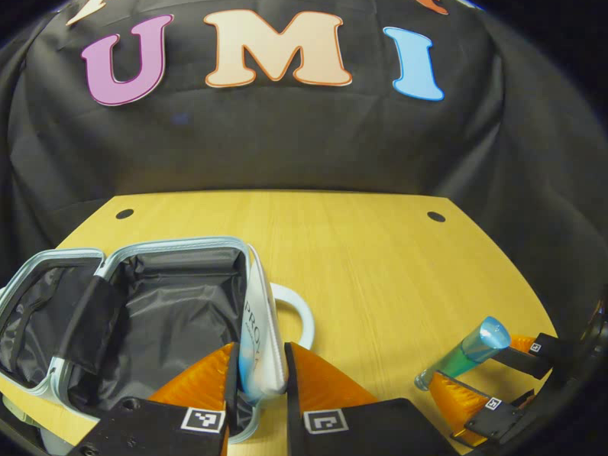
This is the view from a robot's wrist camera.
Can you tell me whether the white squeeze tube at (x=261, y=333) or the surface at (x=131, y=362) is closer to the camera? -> the white squeeze tube at (x=261, y=333)
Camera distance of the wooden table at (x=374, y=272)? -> 433 mm
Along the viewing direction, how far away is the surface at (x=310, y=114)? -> 579 mm
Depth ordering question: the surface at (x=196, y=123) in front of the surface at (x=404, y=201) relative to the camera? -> yep
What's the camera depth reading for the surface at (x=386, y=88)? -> 549 mm
